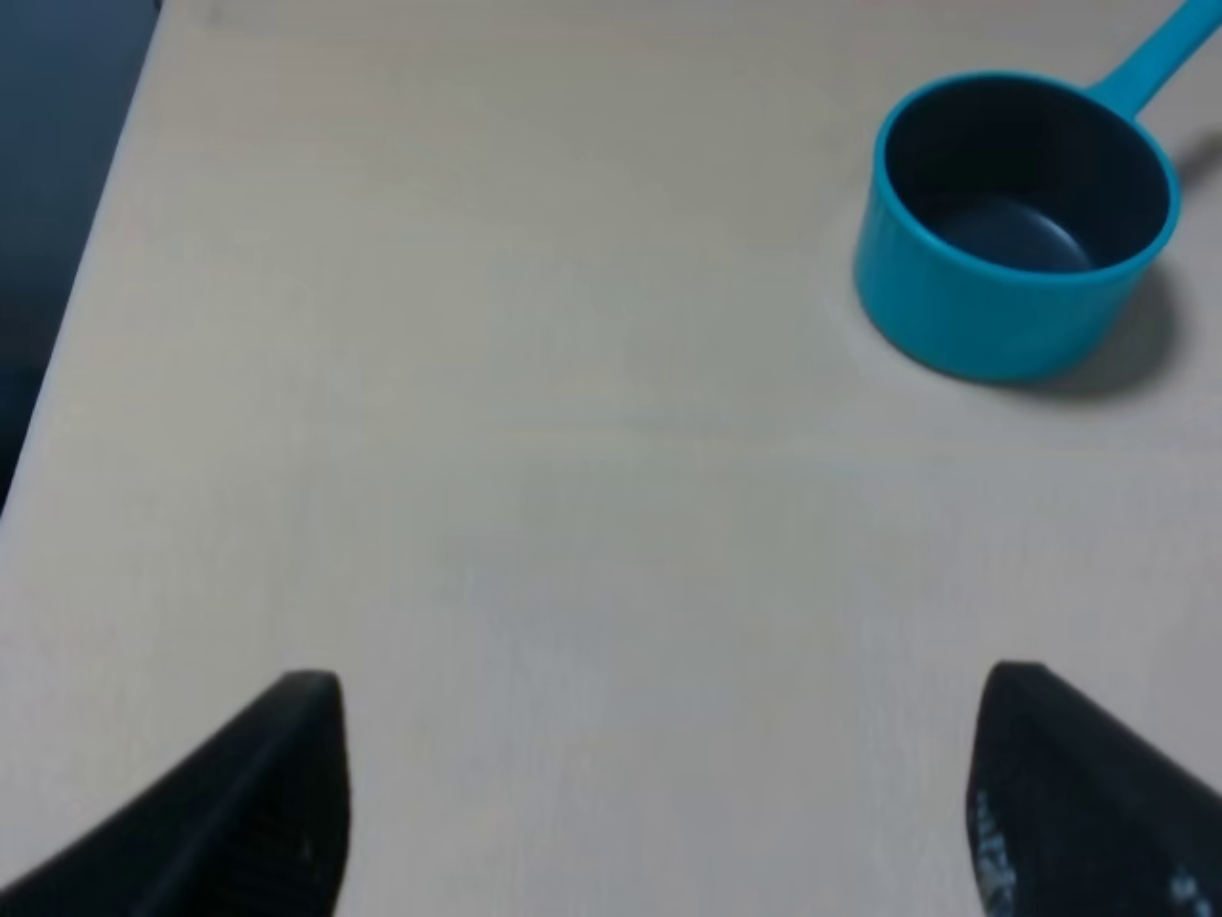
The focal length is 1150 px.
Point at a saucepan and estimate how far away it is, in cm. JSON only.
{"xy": [1012, 218], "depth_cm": 49.6}
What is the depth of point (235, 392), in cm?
43.7
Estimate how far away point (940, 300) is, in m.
0.423
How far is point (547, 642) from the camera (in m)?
0.386
